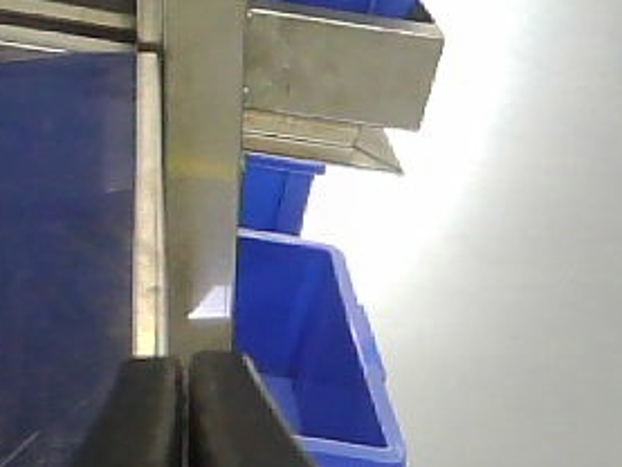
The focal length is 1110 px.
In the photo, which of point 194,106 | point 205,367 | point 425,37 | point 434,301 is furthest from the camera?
point 434,301

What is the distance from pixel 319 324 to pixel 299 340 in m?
0.063

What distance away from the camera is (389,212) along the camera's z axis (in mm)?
2096

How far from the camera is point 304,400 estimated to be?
1.282 m

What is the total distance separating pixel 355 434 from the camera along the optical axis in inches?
43.73

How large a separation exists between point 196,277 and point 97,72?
0.146 m

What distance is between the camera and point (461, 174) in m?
2.254

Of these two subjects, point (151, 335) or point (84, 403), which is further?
point (151, 335)

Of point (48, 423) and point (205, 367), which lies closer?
point (205, 367)

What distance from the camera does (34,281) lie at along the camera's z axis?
0.415 meters

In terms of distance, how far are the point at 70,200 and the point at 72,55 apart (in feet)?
0.588

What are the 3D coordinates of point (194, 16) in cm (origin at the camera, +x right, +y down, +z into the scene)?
(-6.7, -12.5, 63.4)

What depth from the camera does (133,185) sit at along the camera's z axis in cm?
49.2

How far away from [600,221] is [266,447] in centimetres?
210.6

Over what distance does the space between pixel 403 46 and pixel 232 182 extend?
0.145 m

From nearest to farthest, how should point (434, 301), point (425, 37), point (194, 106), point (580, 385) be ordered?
point (194, 106)
point (425, 37)
point (580, 385)
point (434, 301)

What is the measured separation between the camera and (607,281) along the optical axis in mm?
1948

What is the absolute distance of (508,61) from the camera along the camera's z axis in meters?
2.802

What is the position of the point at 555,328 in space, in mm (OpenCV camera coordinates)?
(378, 147, 1817)

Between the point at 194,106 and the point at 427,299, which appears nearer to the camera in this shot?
the point at 194,106

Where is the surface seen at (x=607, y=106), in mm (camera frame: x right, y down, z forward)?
(664, -290, 2603)

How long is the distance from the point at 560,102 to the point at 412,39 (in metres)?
1.957

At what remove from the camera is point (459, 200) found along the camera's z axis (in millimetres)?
2161
